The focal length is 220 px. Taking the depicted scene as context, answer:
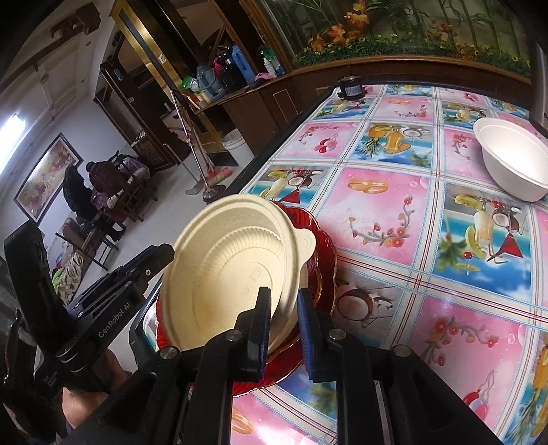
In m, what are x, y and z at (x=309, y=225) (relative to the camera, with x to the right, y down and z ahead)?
(0.032, 0.003, 0.191)

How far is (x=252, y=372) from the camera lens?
6.2 cm

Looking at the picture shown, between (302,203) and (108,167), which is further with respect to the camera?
(108,167)

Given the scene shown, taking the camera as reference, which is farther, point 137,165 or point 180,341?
point 137,165

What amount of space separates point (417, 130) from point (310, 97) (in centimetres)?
122.4

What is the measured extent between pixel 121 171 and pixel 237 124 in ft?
6.744

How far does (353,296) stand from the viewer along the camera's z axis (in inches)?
7.04

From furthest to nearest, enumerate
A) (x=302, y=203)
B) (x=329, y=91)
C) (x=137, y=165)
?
(x=137, y=165) > (x=329, y=91) > (x=302, y=203)

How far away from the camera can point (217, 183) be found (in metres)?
2.175

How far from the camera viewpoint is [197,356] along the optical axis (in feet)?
0.215

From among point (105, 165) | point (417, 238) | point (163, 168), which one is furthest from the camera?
point (163, 168)

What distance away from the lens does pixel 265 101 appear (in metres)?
1.340

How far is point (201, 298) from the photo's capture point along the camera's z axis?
0.190 metres

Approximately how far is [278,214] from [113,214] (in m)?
3.487

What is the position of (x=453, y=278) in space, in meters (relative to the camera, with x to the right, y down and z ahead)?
(0.162, 0.047, 0.140)

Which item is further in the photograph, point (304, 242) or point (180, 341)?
point (180, 341)

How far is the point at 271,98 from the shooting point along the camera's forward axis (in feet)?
4.367

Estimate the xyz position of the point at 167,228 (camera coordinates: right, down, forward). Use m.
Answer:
(-1.147, 0.047, 2.118)

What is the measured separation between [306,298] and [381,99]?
51.3 cm

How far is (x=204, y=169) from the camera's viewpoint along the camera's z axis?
2.336 metres

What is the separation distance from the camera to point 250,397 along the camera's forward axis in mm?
147

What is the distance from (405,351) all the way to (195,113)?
2.204m

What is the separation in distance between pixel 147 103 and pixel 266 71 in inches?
107.21
